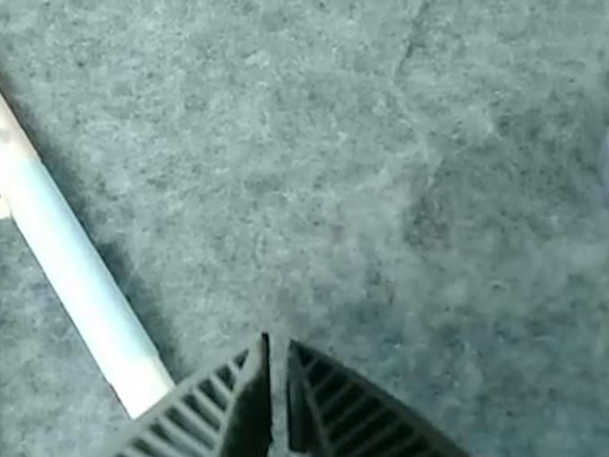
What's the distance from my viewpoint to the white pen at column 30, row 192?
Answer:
18.0 centimetres
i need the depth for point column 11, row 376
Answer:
17.5 centimetres
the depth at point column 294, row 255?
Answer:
17.4 centimetres
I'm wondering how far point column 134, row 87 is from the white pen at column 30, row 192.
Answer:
4.0 centimetres
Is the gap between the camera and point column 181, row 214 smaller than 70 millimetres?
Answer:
no
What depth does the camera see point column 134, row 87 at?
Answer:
19.7 centimetres
